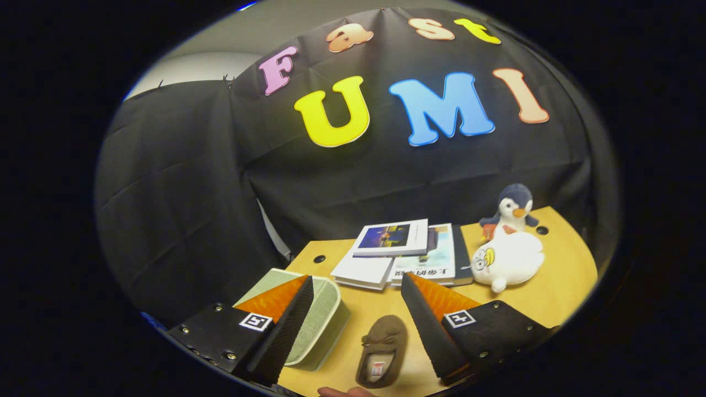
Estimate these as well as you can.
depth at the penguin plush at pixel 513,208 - 13.0 inches
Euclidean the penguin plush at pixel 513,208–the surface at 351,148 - 24.3 inches
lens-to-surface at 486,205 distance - 24.1 inches
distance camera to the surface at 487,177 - 22.4 inches
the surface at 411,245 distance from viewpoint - 19.5 inches
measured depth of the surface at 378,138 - 25.6 inches
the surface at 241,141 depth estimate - 32.7 inches
